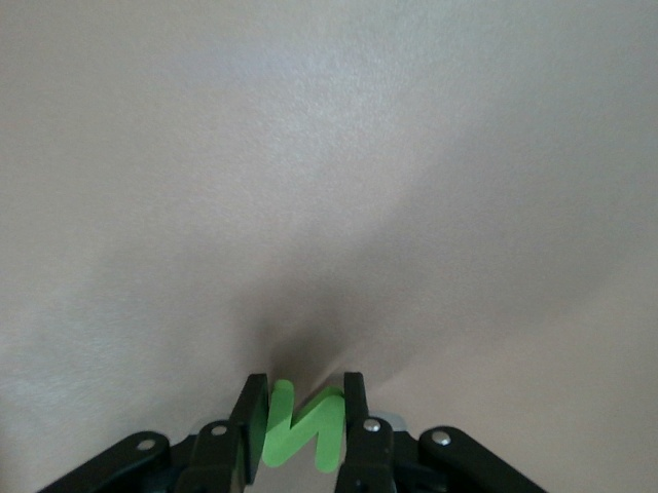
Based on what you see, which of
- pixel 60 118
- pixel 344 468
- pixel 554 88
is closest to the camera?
pixel 344 468

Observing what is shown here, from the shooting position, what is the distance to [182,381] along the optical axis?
0.163 m

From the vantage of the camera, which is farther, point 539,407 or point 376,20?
point 539,407

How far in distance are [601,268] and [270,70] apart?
0.554 ft

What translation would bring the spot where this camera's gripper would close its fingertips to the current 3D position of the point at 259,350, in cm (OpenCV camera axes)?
(-1.9, -1.7, 0.1)

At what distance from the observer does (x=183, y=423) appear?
164mm

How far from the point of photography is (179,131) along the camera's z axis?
0.155 meters

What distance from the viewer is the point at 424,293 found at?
0.171 meters

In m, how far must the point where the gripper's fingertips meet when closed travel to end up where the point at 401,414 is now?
0.045

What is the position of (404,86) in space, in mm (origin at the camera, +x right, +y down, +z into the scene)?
(30, -66, 163)

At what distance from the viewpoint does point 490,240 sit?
0.172 meters

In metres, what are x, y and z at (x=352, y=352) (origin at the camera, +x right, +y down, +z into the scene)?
(0.009, 0.045, 0.170)

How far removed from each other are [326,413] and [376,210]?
0.269 ft

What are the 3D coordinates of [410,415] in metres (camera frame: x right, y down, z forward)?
(0.035, 0.074, 0.175)

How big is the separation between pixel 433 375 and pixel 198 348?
0.331 ft

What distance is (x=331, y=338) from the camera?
0.168m

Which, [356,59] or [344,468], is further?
[356,59]

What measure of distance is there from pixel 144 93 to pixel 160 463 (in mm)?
129

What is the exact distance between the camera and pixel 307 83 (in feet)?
0.520

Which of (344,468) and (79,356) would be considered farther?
(79,356)

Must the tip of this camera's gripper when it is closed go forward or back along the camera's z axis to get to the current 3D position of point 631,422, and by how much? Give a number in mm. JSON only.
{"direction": "forward", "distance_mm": 23}

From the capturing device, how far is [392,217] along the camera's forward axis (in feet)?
0.547

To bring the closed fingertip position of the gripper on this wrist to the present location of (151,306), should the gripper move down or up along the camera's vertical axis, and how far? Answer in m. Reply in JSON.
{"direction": "up", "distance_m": 0.036}

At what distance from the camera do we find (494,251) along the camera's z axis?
0.173 m

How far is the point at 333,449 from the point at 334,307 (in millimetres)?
54

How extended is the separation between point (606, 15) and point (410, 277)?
14.1cm

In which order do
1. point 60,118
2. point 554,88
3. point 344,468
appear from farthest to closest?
point 554,88
point 60,118
point 344,468
